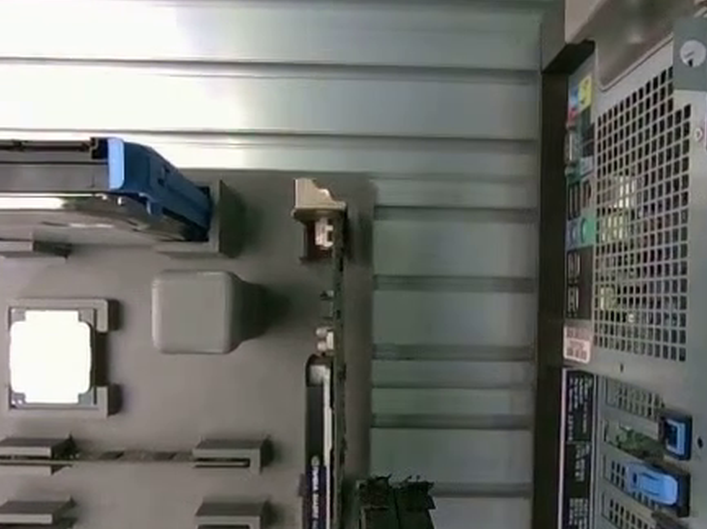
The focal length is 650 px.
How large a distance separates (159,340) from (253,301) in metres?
0.096

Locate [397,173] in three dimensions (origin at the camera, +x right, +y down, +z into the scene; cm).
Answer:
(2.5, -5.1, 37.0)

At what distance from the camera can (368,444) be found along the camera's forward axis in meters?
0.358

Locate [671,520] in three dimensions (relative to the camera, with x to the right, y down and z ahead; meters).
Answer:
(0.117, 0.094, 0.227)

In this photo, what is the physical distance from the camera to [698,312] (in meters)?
0.218

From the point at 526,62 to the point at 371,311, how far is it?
0.166 meters

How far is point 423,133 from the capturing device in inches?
14.62

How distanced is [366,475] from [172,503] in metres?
0.111

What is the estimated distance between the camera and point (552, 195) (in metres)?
0.354

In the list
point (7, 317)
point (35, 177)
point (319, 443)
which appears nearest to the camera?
point (35, 177)

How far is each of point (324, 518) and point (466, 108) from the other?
235mm

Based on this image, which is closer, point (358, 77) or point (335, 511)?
point (335, 511)

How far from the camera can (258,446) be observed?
339mm

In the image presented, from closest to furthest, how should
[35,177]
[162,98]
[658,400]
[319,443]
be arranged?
[35,177]
[658,400]
[319,443]
[162,98]

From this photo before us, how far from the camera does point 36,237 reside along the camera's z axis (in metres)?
0.314

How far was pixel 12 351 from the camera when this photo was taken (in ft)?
1.118

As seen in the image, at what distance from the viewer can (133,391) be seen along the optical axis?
14.02 inches

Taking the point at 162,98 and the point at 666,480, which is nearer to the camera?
the point at 666,480

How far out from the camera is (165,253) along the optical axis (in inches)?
12.99

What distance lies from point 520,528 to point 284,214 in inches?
8.83

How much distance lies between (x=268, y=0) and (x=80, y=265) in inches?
7.20

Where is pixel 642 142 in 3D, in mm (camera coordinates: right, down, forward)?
(119, -50, 267)
